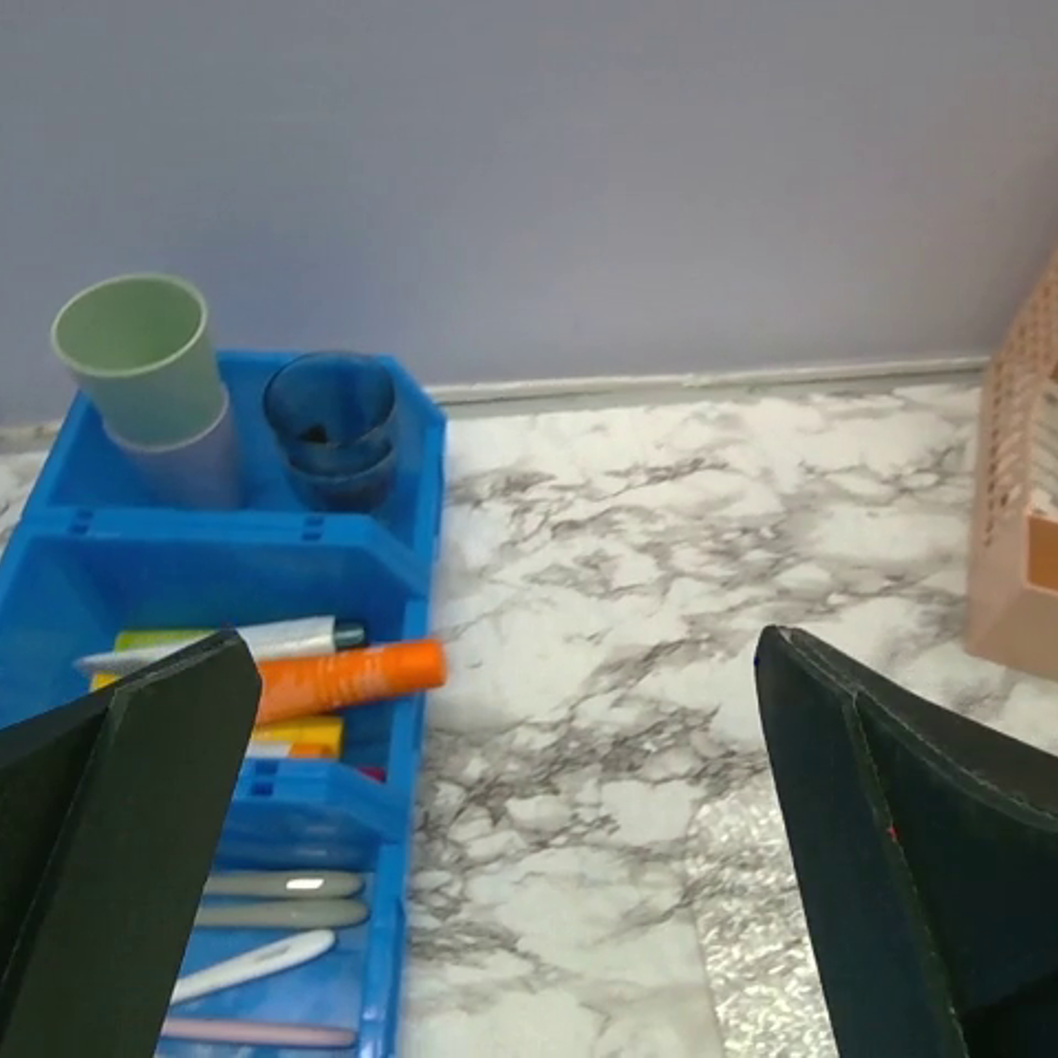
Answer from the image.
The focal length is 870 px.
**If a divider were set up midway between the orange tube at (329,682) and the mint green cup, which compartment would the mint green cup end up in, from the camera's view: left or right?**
left

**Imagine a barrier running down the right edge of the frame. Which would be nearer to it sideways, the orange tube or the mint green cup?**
the orange tube

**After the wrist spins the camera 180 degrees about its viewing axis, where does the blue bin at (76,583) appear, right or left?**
right

